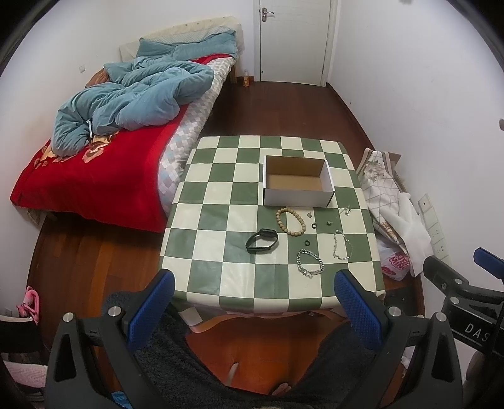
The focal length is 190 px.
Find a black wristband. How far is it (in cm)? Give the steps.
Location: (268, 233)
Opposite edges: (246, 243), (278, 236)
Apparent size = √((278 − 246)² + (243 − 236)²) = 33 px
Real size ≈ 7.9 cm
Depth = focal length × real size ÷ apparent size = 190 × 7.9 ÷ 33 = 45.5 cm
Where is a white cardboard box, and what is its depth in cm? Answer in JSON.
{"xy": [296, 182], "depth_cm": 55.7}
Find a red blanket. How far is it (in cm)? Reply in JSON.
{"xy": [109, 182], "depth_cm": 56.8}
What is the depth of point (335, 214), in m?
0.500
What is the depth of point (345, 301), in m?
0.093
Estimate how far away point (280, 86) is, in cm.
199.5
